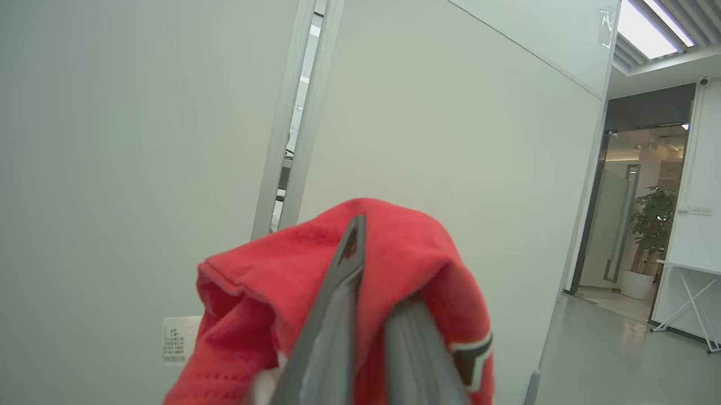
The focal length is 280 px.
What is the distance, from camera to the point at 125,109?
461 millimetres

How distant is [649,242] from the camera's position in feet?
11.990

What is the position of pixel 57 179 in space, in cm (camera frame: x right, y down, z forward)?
(-50.2, -3.9, 43.3)

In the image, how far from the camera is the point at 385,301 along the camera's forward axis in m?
0.069

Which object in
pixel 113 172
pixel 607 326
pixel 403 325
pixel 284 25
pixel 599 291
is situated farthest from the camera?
pixel 599 291

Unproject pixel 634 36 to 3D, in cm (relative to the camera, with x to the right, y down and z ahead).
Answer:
(270.7, -164.2, 256.4)

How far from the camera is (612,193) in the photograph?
363.0 centimetres

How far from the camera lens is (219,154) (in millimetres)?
526

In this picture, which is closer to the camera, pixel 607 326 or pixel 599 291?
pixel 607 326

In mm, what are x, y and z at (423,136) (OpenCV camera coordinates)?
(157, -162, 684)

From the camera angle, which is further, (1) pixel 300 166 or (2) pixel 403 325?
(1) pixel 300 166

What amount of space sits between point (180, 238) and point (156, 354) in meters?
0.230

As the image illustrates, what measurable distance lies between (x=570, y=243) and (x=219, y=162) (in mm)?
1087

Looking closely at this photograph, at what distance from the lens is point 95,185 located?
456 millimetres

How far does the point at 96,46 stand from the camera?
43.3 centimetres

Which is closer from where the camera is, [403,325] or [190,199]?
[403,325]

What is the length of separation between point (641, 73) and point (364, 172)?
4.277 metres

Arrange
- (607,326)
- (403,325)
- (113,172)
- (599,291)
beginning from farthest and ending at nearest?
(599,291), (607,326), (113,172), (403,325)

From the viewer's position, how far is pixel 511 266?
0.846 meters

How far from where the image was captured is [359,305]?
7.3 centimetres

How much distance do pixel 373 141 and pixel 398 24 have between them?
27.7cm

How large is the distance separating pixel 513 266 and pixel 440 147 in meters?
0.456

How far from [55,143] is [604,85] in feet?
4.857
